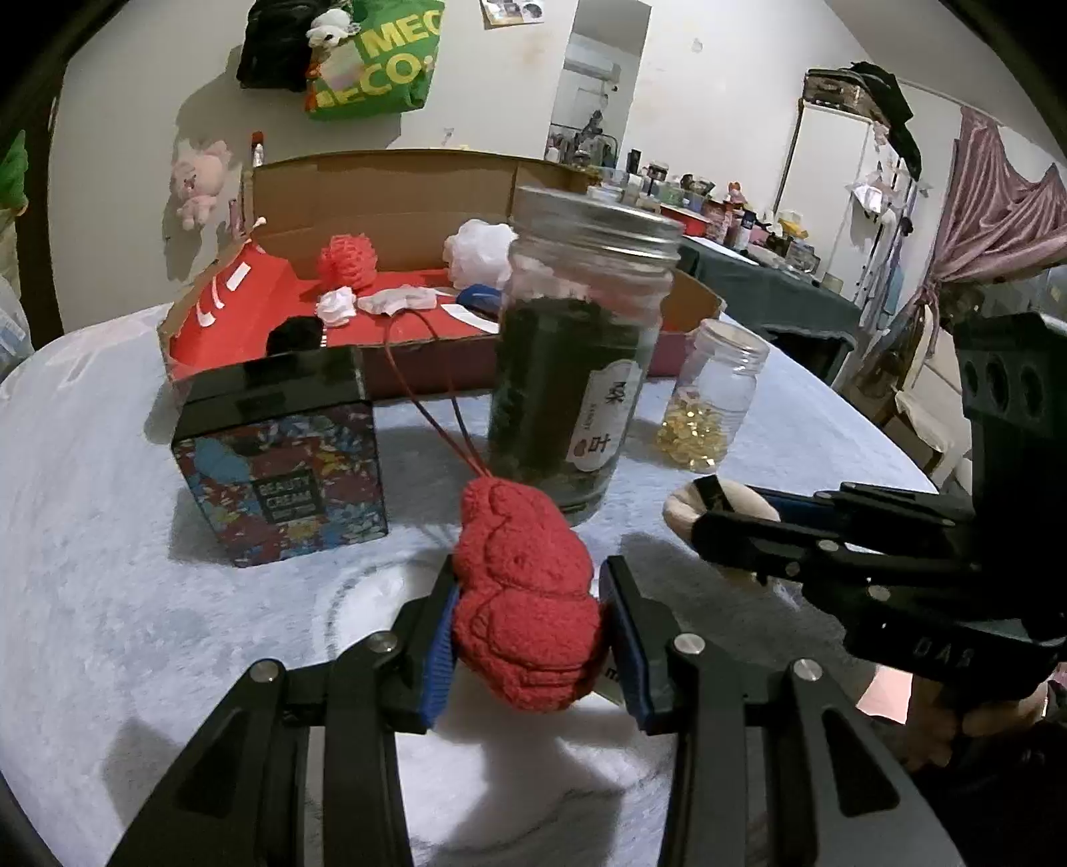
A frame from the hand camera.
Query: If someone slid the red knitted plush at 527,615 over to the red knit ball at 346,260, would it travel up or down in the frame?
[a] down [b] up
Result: b
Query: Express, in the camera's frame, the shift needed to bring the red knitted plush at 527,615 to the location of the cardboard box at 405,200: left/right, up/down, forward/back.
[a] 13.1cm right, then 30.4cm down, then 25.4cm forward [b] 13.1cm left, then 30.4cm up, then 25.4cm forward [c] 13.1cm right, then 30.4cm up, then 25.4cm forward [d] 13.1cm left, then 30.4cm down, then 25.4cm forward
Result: b
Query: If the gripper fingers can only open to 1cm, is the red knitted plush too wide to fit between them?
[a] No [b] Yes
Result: b
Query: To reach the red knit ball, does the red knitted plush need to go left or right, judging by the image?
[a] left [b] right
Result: a
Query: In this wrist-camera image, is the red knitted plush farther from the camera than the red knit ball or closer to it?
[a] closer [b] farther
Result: a
